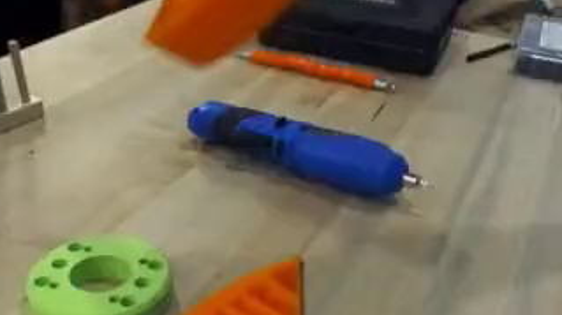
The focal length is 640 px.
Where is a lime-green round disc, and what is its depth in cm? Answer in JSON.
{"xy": [101, 282], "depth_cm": 42.3}
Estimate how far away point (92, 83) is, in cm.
69.1
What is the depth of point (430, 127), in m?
0.67
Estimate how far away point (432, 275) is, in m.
0.47
